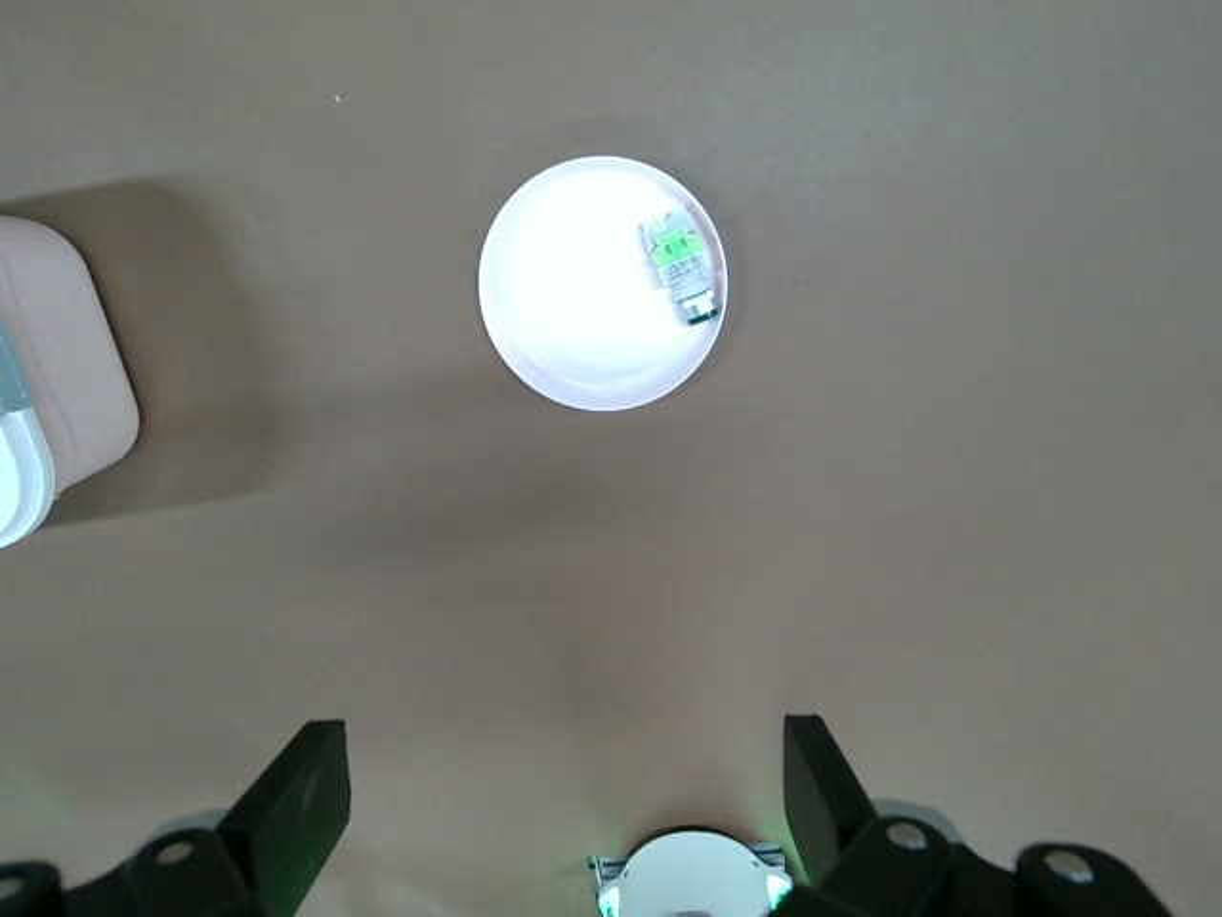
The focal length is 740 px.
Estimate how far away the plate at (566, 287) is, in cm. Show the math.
True size: about 18.5 cm
Edge pixels: (602, 157), (602, 411)
Size in pixels = 411 - 157 = 254 px
Depth = focal length * true size / size in pixels = 740 * 18.5 / 254 = 53.9 cm
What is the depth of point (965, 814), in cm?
68.0
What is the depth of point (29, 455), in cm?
46.2
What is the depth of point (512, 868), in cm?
72.5
